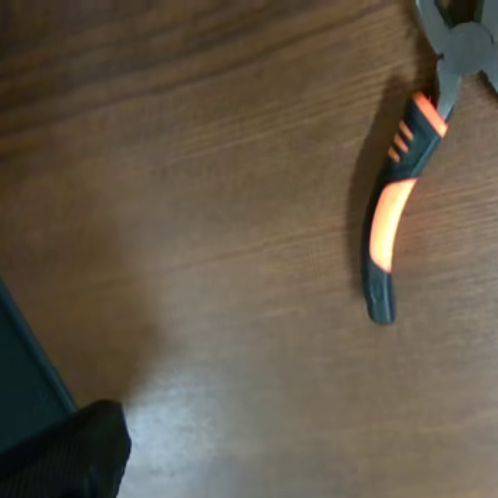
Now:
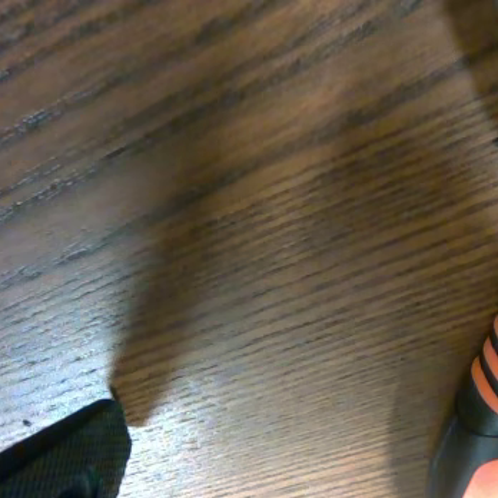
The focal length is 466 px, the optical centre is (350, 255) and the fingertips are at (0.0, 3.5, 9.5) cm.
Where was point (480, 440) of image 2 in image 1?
[387, 176]
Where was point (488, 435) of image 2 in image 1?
[391, 172]
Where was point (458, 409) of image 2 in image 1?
[382, 174]
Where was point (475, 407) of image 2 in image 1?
[388, 167]
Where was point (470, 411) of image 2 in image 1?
[386, 172]
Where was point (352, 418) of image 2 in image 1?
[330, 189]
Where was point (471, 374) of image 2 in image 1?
[388, 153]
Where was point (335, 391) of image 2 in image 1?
[322, 169]
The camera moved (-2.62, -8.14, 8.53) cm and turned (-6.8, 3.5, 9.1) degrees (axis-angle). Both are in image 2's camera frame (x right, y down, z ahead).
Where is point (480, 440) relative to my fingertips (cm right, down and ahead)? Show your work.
Same point in image 1: (387, 176)
Lens distortion: small
With the camera's turn undone = (387, 176) rotated by (6.8, -3.5, -9.1) degrees = (341, 115)
Shift in y = 115 - 440 = -325 px
Pixels from centre = 115 - 255 = -140 px
Depth = (focal length × move down - pixels from centre × move ahead) / shift = (466 × (-8.14) - (-140) × 8.53) / (-325) = (-3793.24 - (-1194.2)) / (-325) = -2599.04 / (-325) = 8.0 cm
Right of the camera = (x - centre x) × depth / focal length = (480 - 350) × 8.0 / 466 = 2.2 cm
Down from the camera = (y - centre y) × depth / focal length = (440 - 255) × 8.0 / 466 = 3.2 cm
From the fingertips = (right, down, depth) - fingertips = (2.2, 3.2, 8.0) - (0.0, 3.5, 9.5) = (2.2, -0.3, -1.5) cm
Is that point where the fingertips would close? maybe
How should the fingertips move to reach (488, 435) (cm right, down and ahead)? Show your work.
Same point in image 1: (391, 172)
Lens distortion: small
With the camera's turn undone = (391, 172) rotated by (6.8, -3.5, -9.1) degrees = (345, 111)
Shift in y = 111 - 435 = -324 px
Pixels from centre = 111 - 255 = -144 px
Depth = (focal length × move down - pixels from centre × move ahead) / shift = (466 × (-8.14) - (-144) × 8.53) / (-324) = (-3793.24 - (-1228.32)) / (-324) = -2564.92 / (-324) = 7.9 cm
Right of the camera = (x - centre x) × depth / focal length = (488 - 350) × 7.9 / 466 = 2.3 cm
Down from the camera = (y - centre y) × depth / focal length = (435 - 255) × 7.9 / 466 = 3.1 cm
From the fingertips = (right, down, depth) - fingertips = (2.3, 3.1, 7.9) - (0.0, 3.5, 9.5) = (2.3, -0.4, -1.6) cm
Is that point where the fingertips would close? maybe
